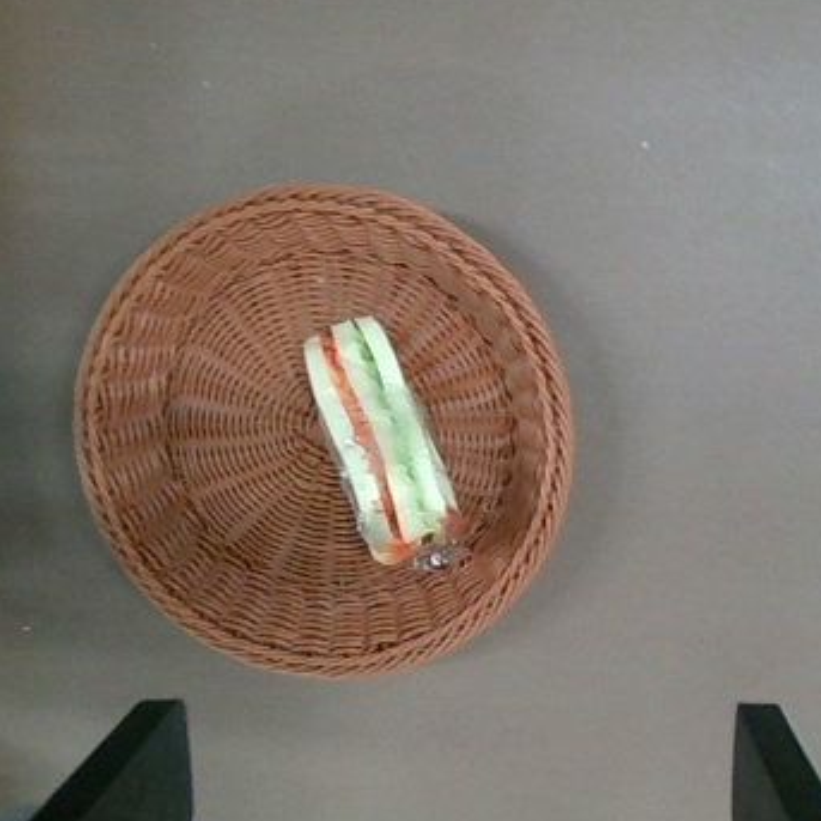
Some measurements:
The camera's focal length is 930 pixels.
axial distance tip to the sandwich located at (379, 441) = 33.7 centimetres.
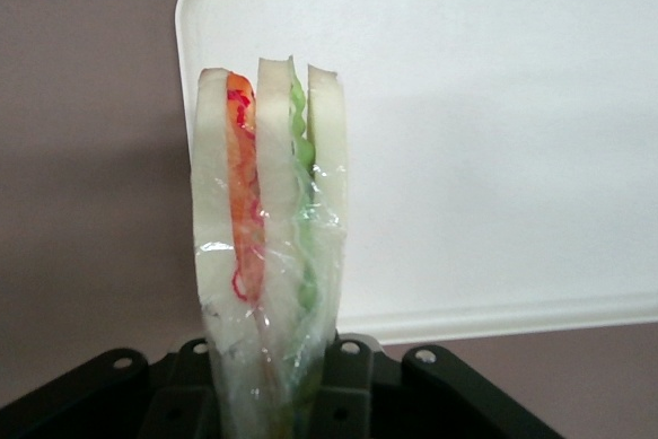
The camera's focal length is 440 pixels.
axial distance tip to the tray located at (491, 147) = 15.2 centimetres.
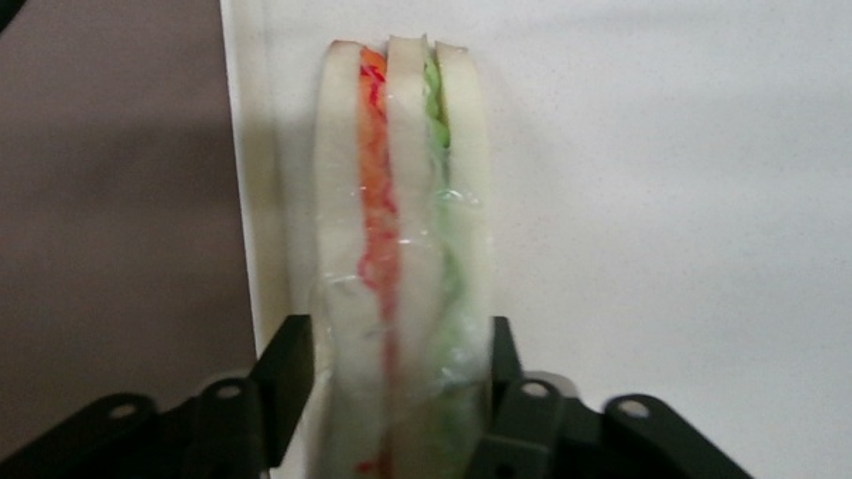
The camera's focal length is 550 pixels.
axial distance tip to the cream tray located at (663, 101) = 4.5 centimetres.
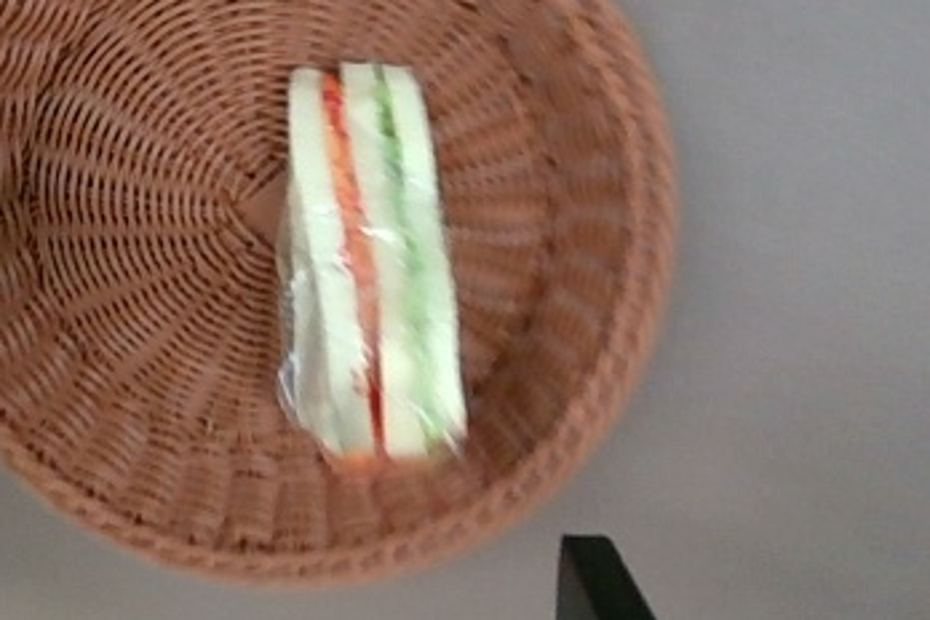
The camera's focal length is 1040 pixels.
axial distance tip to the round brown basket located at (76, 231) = 27.4 centimetres.
